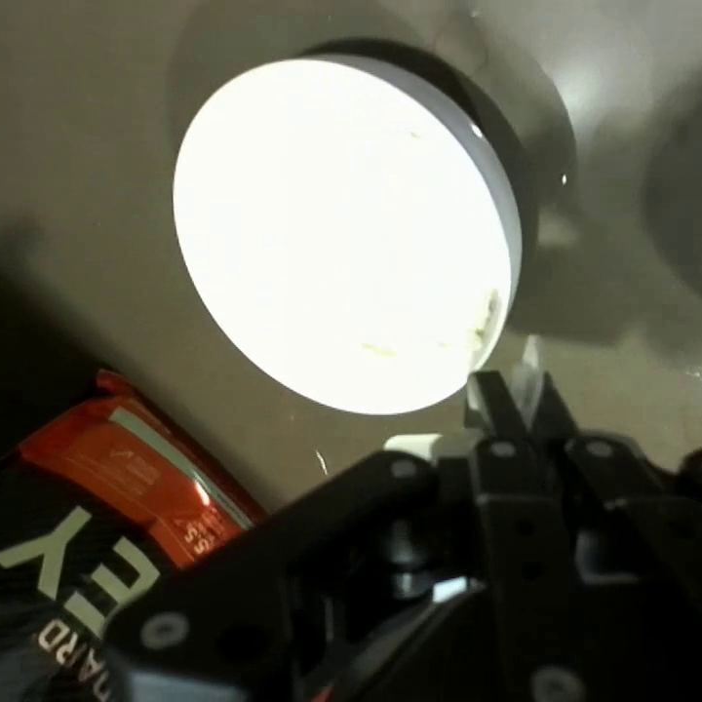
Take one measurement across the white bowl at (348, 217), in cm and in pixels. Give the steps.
Real span ≈ 16.0 cm
Edge pixels: (326, 56), (371, 414)
Apparent span = √((371 - 326)² + (414 - 56)²) = 361 px
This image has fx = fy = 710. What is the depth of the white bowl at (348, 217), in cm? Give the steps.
Distance from the camera = focal length · real span / apparent span = 710 · 16.0 / 361 = 31.5 cm
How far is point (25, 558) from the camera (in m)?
0.404
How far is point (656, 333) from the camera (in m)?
0.341
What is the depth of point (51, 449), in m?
0.454
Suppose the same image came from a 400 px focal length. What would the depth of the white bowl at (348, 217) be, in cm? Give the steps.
Distance from the camera = focal length · real span / apparent span = 400 · 16.0 / 361 = 17.7 cm
